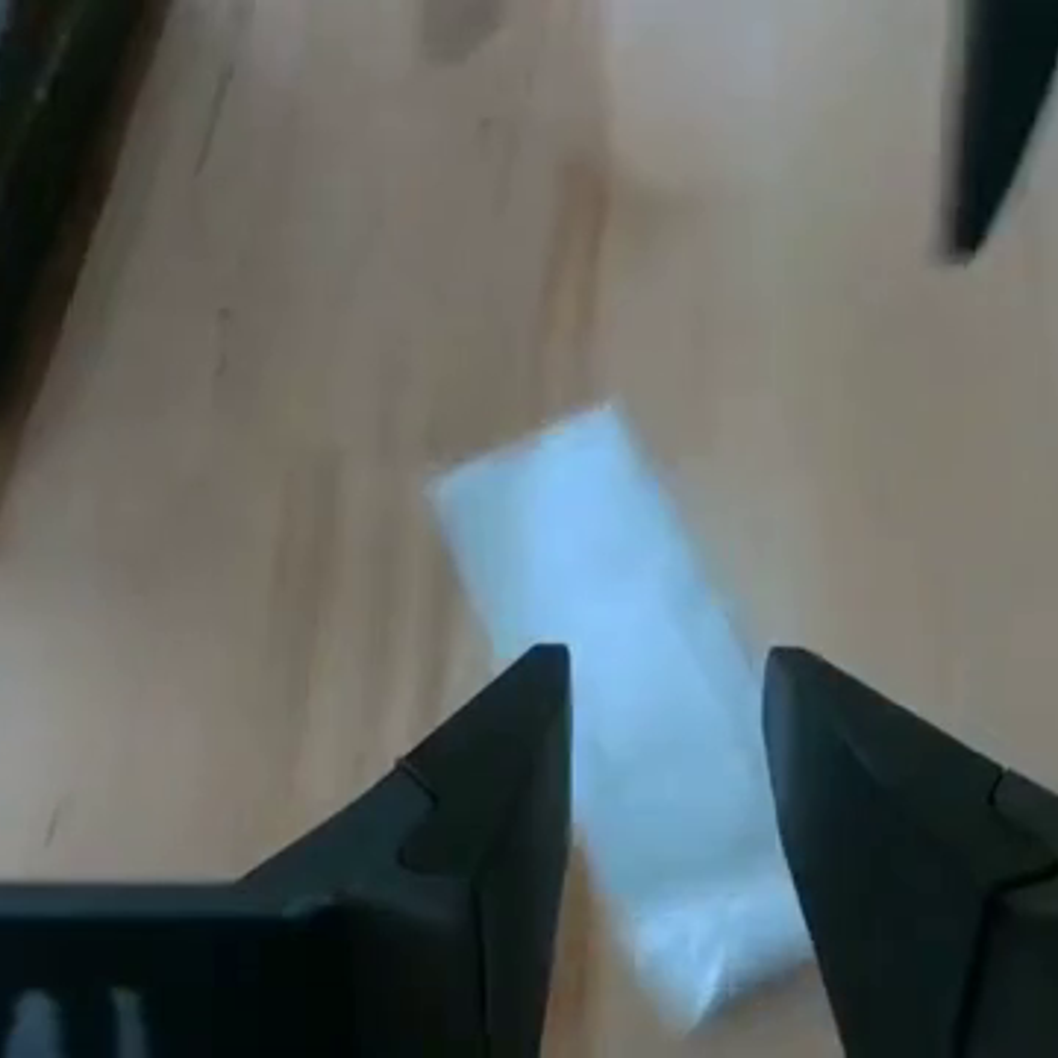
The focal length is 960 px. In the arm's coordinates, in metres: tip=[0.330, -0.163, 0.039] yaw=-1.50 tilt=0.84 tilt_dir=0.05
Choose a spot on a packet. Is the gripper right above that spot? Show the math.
Packet: pixel (618, 706)
Where the gripper would land: (669, 755)
Gap right in the image: about -0.007 m
Gap up in the image: about 0.006 m
Image right, in the arm's axes = (cos(yaw), sin(yaw)) = (cos(-1.50), sin(-1.50)) = (0.071, -0.997)
Image up, in the arm's axes = (-sin(yaw), cos(yaw)) = (0.997, 0.071)
Move = gap right * image right + gap up * image up = -0.007 * (0.071, -0.997) + 0.006 * (0.997, 0.071) = (0.005, 0.007) m
Target = tip + move = (0.330, -0.163) + (0.005, 0.007) = (0.335, -0.156) m
Distance to move = sqrt(0.005^2 + 0.007^2) = 0.009 m
Lined up (within 0.02 m)? 0.009 < 0.02, so yes
